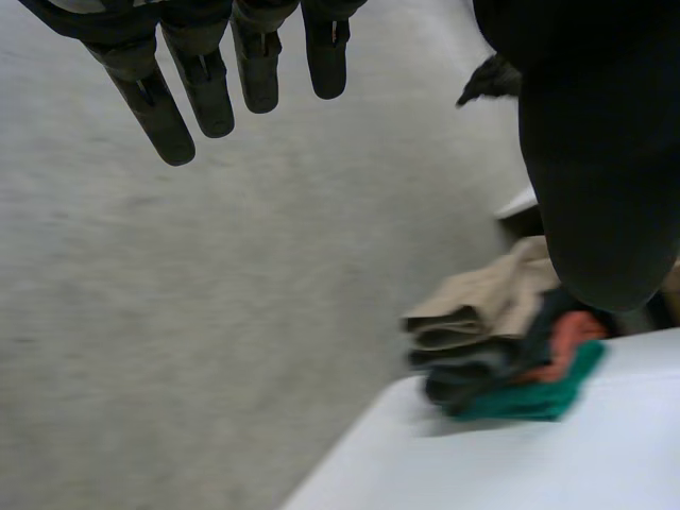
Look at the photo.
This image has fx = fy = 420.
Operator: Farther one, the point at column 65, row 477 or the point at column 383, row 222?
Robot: The point at column 383, row 222.
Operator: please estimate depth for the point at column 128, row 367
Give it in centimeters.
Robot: 60 cm.
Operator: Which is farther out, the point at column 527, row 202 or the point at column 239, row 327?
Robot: The point at column 527, row 202.
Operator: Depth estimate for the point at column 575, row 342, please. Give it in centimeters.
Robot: 61 cm.
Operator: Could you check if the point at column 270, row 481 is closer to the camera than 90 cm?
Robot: Yes.
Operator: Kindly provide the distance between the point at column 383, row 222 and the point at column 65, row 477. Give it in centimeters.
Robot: 87 cm.
